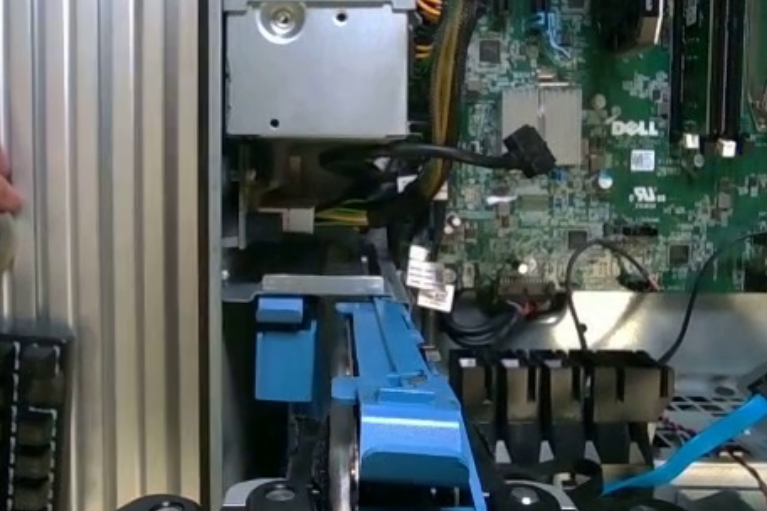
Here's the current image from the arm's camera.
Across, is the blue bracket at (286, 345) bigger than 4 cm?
No
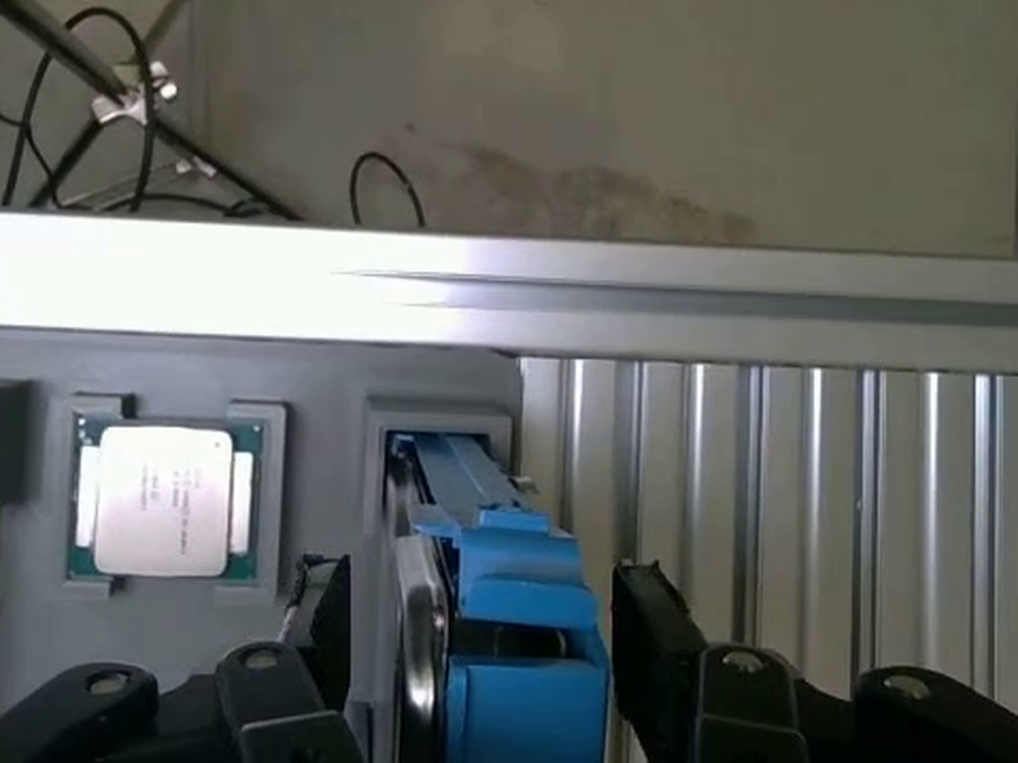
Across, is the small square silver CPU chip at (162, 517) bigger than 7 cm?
No
